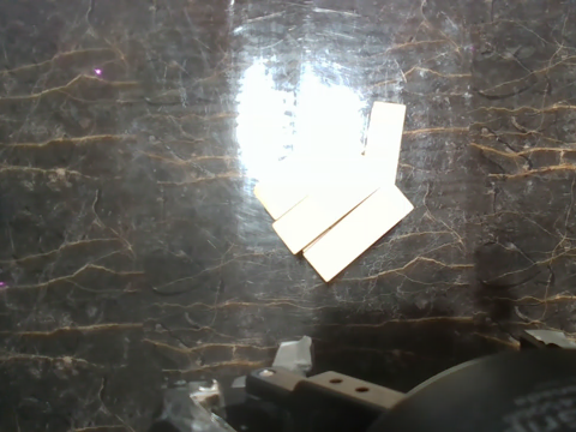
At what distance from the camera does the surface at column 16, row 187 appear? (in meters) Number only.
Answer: 0.436
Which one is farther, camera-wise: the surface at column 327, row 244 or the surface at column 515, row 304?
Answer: surface at column 515, row 304
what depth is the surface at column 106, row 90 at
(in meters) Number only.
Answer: 0.431
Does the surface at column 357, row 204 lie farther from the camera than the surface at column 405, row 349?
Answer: No.
